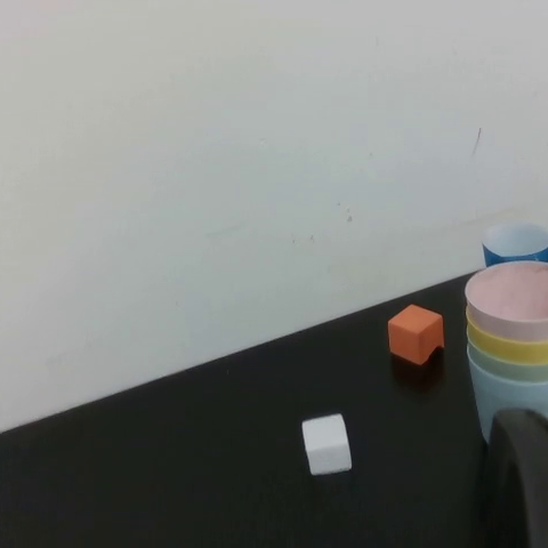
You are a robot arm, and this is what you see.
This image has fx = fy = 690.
1. Check whether the width of the orange cube near (417, 328) is under 3cm.
No.
2. Depth-wise, which is further back, the orange cube near (417, 328) or the pink cup near (529, 301)?
The orange cube.
3. Tell me how far it is between the pink cup near (529, 301) and the orange cube near (417, 328).
16.8cm.
